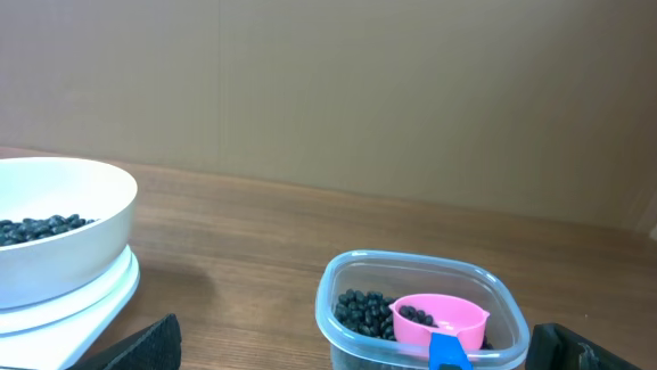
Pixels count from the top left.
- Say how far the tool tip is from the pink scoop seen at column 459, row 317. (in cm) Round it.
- 24 cm
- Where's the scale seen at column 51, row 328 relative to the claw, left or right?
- Left
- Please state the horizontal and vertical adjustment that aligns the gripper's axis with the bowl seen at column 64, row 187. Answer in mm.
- Left by 292 mm, down by 62 mm
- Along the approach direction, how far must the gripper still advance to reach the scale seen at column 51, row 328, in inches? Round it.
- 5 in
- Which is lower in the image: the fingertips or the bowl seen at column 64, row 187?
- The fingertips
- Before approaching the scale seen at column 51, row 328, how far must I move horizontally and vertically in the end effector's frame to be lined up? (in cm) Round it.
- Left by 23 cm, down by 13 cm
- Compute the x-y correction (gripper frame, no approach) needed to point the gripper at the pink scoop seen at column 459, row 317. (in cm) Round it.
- Right by 8 cm, down by 15 cm
